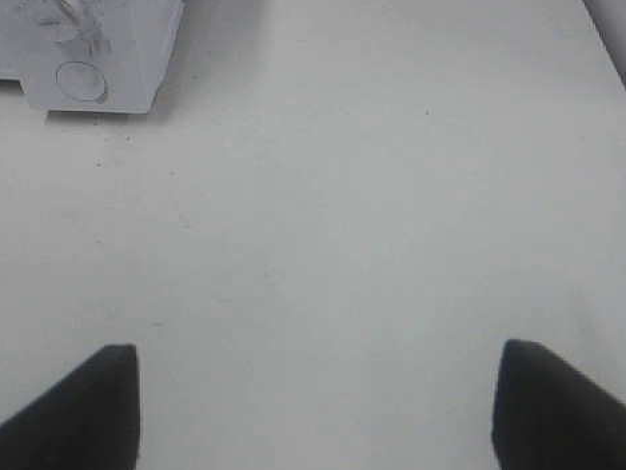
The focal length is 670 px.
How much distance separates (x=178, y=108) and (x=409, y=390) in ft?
0.986

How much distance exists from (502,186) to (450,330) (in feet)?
0.457

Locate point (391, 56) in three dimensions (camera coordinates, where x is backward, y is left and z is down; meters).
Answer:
(-0.602, -0.072, -0.162)

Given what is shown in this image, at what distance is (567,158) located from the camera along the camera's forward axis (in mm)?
520

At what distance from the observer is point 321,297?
428 millimetres

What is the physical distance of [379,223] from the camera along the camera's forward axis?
0.470m

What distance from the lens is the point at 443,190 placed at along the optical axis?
49.4cm

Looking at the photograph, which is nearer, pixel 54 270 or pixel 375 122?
pixel 54 270

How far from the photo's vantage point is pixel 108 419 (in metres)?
0.102

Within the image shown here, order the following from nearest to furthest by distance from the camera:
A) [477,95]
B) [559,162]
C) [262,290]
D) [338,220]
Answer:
1. [262,290]
2. [338,220]
3. [559,162]
4. [477,95]

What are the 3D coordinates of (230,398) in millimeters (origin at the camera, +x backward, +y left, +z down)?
(-383, 47, 93)

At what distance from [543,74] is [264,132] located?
0.849 ft

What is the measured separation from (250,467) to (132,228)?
189 mm

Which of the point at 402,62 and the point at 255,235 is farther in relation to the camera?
the point at 402,62

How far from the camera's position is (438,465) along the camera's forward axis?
360mm

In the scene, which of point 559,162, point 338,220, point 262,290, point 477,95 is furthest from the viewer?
point 477,95

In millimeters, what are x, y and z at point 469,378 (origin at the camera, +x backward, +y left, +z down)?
(-394, -92, 84)

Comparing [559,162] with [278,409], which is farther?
[559,162]

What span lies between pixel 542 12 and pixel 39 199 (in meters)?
0.497

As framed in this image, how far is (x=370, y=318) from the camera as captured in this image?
1.373 feet

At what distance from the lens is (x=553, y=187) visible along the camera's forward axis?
1.638ft

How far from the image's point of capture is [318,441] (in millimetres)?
367

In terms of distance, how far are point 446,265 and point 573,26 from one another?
335 millimetres
